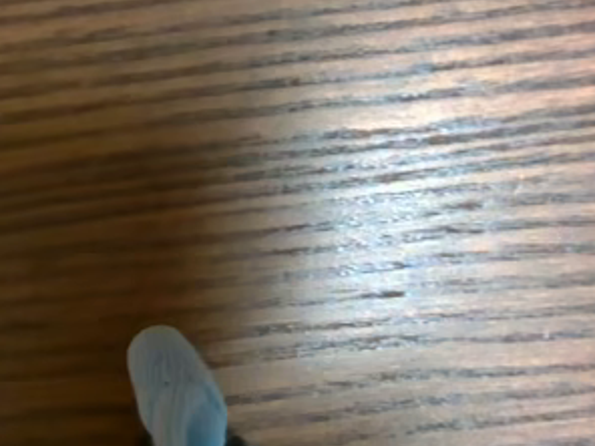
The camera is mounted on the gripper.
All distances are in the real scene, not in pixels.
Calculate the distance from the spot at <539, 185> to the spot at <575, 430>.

around 3.7 cm

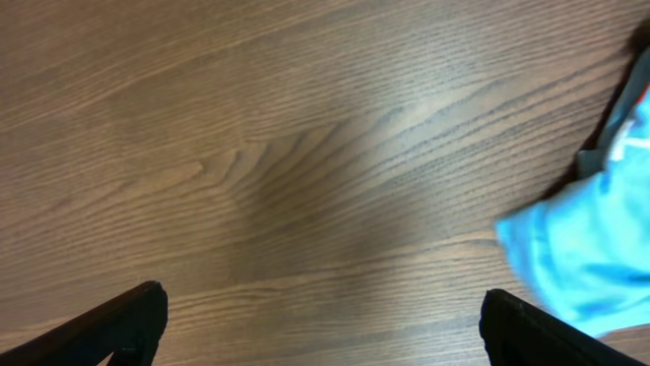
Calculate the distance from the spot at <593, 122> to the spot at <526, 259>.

around 12.1 cm

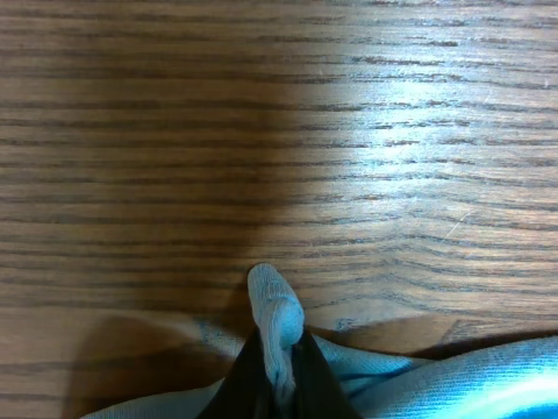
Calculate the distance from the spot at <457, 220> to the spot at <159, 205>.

around 7.1 cm

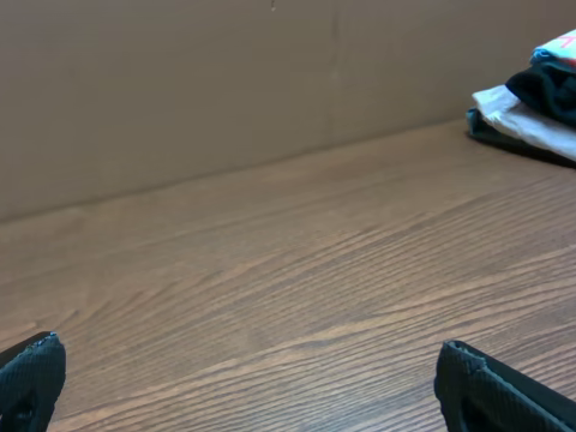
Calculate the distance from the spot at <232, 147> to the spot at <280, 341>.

around 37.3 cm

